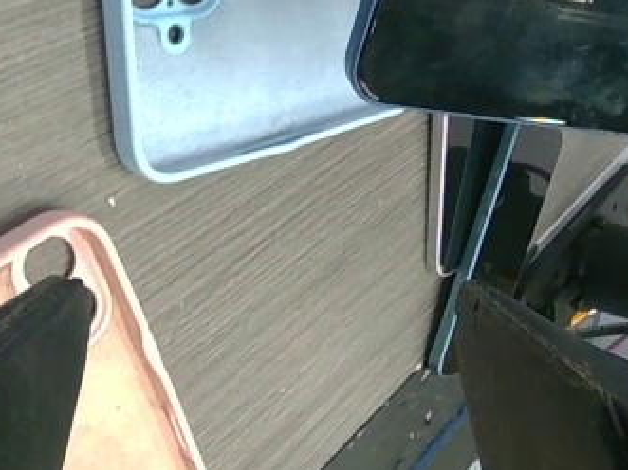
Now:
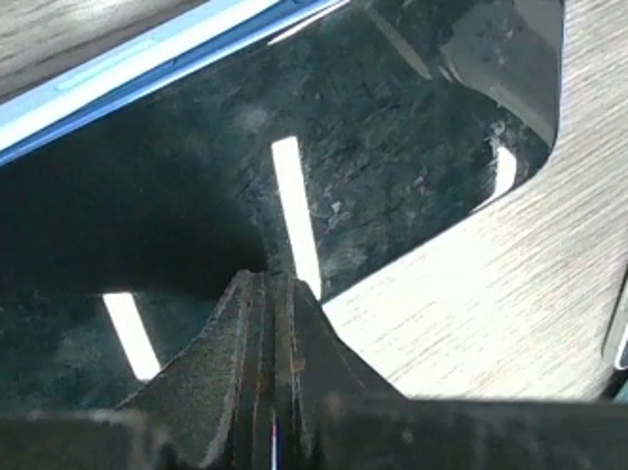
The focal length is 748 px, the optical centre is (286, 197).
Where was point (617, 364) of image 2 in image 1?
[439, 271]
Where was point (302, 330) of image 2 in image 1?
on the gripper
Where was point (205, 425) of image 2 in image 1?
on the gripper
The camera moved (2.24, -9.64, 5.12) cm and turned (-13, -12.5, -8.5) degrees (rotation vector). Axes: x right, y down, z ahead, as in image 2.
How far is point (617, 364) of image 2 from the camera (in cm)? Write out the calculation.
Same point in image 1: (439, 271)
Lens distortion: small
Corrected for the turn = (439, 271) rotated by (13, 12.5, 8.5) degrees = (619, 136)
Disparity in y = 136 − 364 = -228 px
Pixels from centre = 136 − 197 = -61 px
Depth = (focal length × move down − pixels from centre × move ahead) / disparity = (748 × (-9.64) − (-61) × 5.12) / (-228) = (-7210.72 − (-312.32)) / (-228) = -6898.4 / (-228) = 30.3 cm
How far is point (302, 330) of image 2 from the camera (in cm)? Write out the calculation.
Same point in image 1: it moves with the camera, so can't triangulate
Depth by eye ≈ 10.9 cm
